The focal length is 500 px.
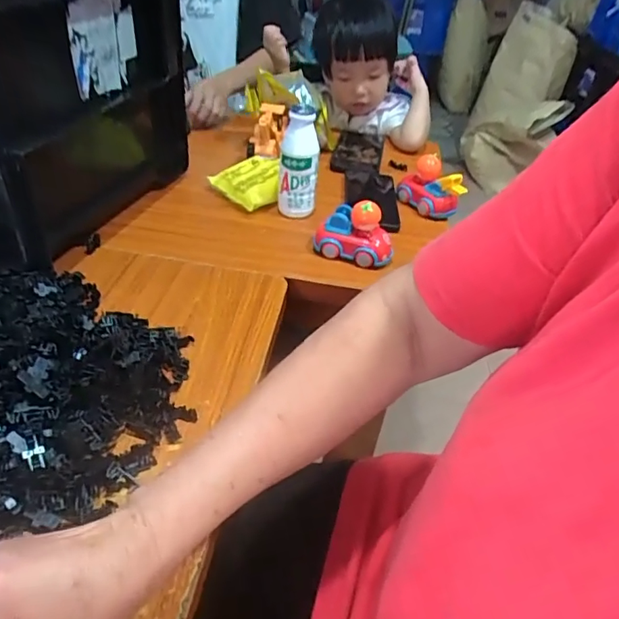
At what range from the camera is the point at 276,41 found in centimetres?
86.2

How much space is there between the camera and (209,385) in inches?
18.17

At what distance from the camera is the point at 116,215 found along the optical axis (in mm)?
686

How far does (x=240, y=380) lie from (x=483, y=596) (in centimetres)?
29.0

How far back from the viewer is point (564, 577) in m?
0.195

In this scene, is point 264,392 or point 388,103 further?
point 388,103

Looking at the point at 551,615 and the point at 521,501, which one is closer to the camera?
the point at 551,615

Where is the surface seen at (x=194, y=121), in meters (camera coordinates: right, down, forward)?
(-0.208, -0.341, 0.917)

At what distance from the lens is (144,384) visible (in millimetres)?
441

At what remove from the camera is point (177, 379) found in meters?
0.463

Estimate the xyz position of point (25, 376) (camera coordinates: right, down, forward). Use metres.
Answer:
(-0.217, 0.051, 0.385)

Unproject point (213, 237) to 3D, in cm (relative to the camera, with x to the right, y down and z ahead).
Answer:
(-12.3, -9.3, 64.9)

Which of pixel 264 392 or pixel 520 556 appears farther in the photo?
pixel 264 392

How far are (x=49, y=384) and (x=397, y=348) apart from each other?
0.885 ft

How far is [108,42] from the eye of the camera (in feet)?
1.890

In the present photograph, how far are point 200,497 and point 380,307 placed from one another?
16.7 centimetres

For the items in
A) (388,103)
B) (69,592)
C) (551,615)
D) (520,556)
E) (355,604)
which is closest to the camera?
(551,615)

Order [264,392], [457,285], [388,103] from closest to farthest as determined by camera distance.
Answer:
[457,285] → [264,392] → [388,103]

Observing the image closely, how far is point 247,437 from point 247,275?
0.308 meters

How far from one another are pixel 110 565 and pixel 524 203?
29.2 centimetres

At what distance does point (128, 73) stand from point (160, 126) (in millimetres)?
236

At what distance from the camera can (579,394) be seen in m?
0.219

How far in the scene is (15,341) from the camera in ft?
1.346
